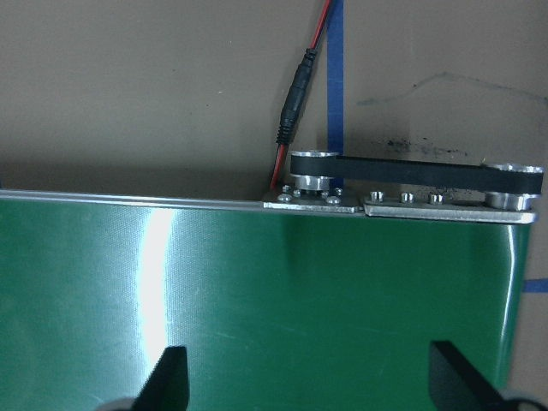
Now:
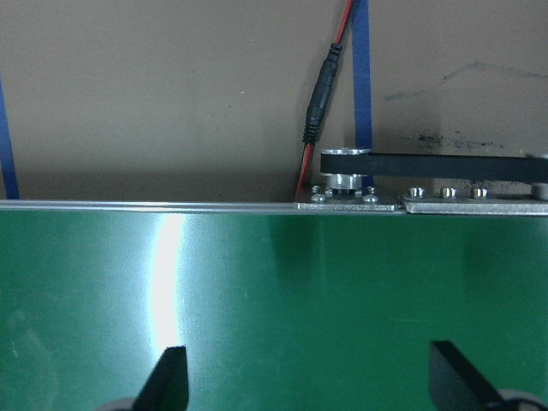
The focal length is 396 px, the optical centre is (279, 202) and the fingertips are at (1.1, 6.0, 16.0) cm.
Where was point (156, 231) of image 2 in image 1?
[144, 226]
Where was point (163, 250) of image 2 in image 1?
[150, 245]
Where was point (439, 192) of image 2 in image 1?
[399, 196]
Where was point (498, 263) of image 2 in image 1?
[449, 266]
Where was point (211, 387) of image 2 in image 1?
[203, 386]
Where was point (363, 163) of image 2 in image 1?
[330, 165]
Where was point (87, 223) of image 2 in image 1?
[79, 215]
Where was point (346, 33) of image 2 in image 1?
[321, 39]
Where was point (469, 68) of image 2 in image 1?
[438, 77]
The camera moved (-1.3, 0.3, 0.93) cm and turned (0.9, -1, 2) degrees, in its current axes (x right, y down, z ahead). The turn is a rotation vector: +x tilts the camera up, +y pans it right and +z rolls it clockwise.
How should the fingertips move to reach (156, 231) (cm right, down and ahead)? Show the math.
In image 1: (144, 226)
Lens distortion: small
With the camera's turn undone = (144, 226) rotated by (-0.9, 1, -2) degrees = (153, 237)
Disparity in y = 237 - 231 = 6 px, too small to triangulate
Depth by eye ≈ 19.9 cm
Right of the camera = (x - centre x) · depth / focal length = (156 - 279) · 19.9 / 396 = -6.2 cm
Down from the camera = (y - centre y) · depth / focal length = (231 - 202) · 19.9 / 396 = 1.5 cm
Offset = (right, down, depth) - fingertips = (-6.2, 1.5, 19.9) - (1.1, 6.0, 16.0) = (-7.3, -4.5, 3.9) cm
Is that point where the fingertips would close? no
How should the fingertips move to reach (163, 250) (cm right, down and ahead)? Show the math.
In image 1: (150, 245)
Lens distortion: small
With the camera's turn undone = (150, 245) rotated by (-0.9, 1, -2) degrees = (159, 255)
Disparity in y = 255 - 250 = 5 px, too small to triangulate
Depth by eye ≈ 20.0 cm
Right of the camera = (x - centre x) · depth / focal length = (163 - 279) · 20.0 / 396 = -5.9 cm
Down from the camera = (y - centre y) · depth / focal length = (250 - 202) · 20.0 / 396 = 2.4 cm
Offset = (right, down, depth) - fingertips = (-5.9, 2.4, 20.0) - (1.1, 6.0, 16.0) = (-7.0, -3.6, 4.0) cm
Is that point where the fingertips would close? no
